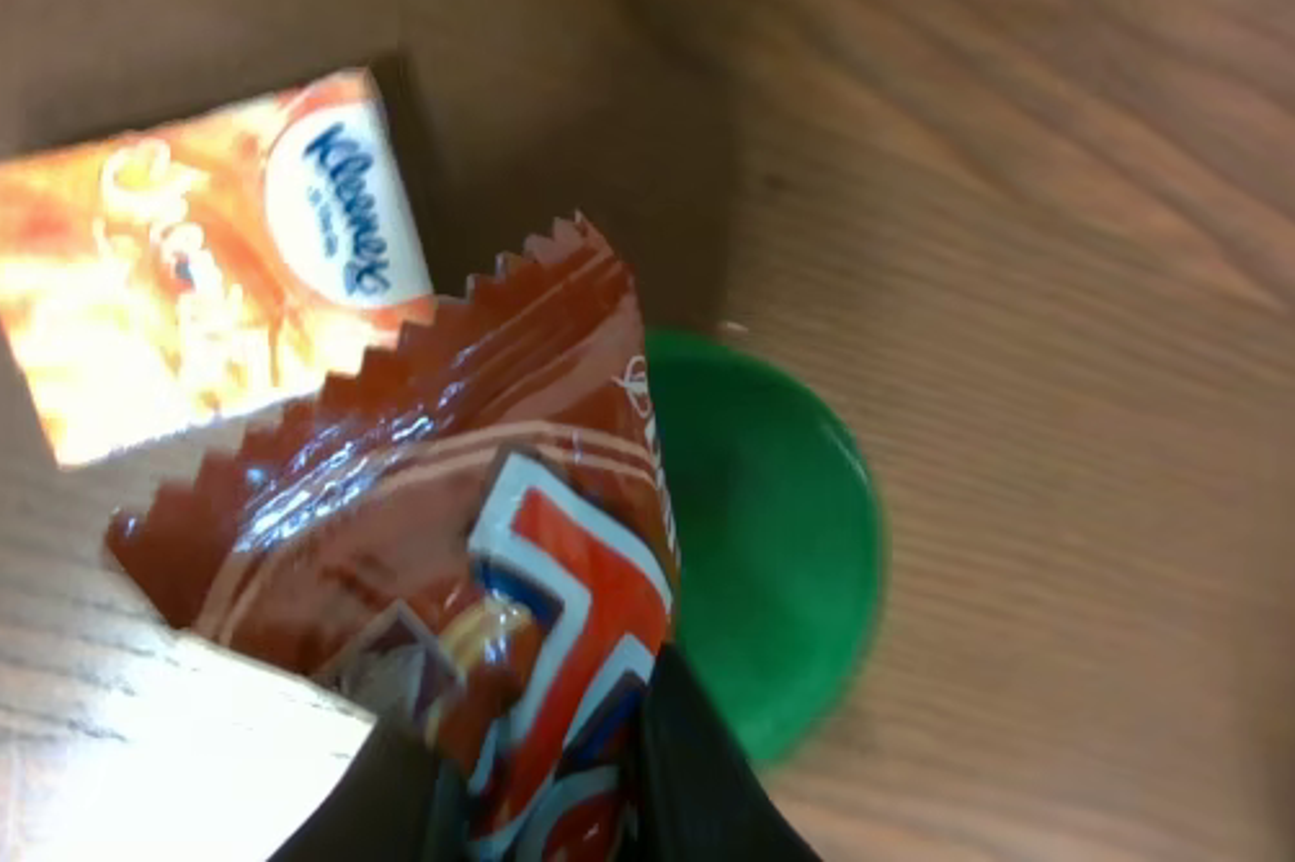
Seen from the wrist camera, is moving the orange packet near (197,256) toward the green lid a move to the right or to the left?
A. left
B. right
B
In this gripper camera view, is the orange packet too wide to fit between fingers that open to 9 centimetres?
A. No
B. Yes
A
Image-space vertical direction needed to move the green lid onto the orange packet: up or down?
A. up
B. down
A
